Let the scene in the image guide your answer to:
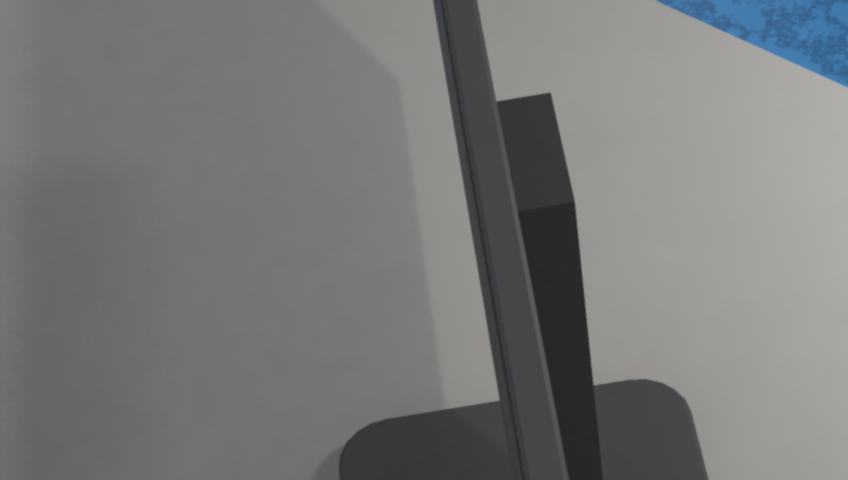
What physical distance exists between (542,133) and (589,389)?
0.107 m

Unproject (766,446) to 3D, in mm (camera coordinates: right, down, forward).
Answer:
(161, 97, 921)

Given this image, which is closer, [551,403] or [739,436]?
[551,403]

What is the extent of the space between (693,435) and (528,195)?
0.960ft

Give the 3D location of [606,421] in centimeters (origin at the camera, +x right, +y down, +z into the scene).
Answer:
(8.7, 8.6, 93.0)

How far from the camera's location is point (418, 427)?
37.07 inches

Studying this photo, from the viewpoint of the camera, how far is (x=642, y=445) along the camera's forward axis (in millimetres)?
918

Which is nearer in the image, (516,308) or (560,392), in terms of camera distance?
(516,308)

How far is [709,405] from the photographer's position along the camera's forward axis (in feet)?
3.088

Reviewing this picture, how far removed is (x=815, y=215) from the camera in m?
1.016

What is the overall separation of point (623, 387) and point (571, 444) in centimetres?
19.4

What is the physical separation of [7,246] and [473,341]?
27.3 cm

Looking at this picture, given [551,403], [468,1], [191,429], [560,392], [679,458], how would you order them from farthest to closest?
[191,429] → [679,458] → [560,392] → [468,1] → [551,403]

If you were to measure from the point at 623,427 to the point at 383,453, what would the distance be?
0.376 feet

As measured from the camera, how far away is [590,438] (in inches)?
29.58

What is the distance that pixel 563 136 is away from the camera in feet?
3.539

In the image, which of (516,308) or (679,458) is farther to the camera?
(679,458)

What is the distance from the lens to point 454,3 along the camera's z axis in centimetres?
46.0

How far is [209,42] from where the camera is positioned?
1171 millimetres

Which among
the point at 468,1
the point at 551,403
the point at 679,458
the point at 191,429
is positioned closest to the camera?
the point at 551,403

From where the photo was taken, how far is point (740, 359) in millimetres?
958

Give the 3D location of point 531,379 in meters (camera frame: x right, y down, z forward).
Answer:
(0.021, 0.027, 0.381)

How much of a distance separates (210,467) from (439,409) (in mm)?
115
